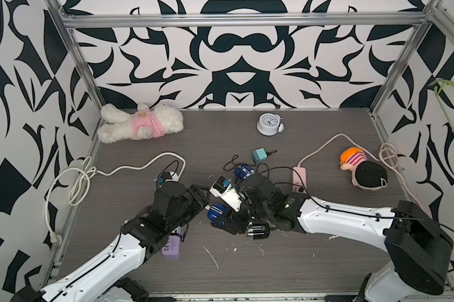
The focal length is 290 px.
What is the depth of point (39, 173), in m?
0.860
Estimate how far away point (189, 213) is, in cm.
72.0
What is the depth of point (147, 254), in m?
0.572
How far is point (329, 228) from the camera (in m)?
0.553
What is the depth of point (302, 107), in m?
1.259
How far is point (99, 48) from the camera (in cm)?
102.9
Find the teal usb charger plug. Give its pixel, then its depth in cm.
(260, 154), 105.1 cm
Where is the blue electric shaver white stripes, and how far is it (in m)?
(214, 211), 0.792 m
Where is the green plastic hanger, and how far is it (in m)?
(436, 91), 0.888 m
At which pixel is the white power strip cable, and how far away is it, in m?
(54, 238), 0.889 m
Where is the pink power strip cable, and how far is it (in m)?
(388, 153), 1.133 m
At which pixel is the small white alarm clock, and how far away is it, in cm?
(268, 123), 112.6 cm
